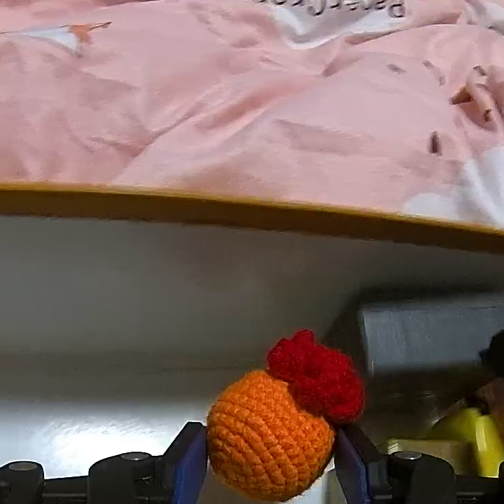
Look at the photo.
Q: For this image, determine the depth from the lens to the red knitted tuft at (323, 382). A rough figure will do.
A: The red knitted tuft at (323, 382) sits about 6 inches away.
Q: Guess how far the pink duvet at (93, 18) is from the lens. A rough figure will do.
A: Close to 13 inches.
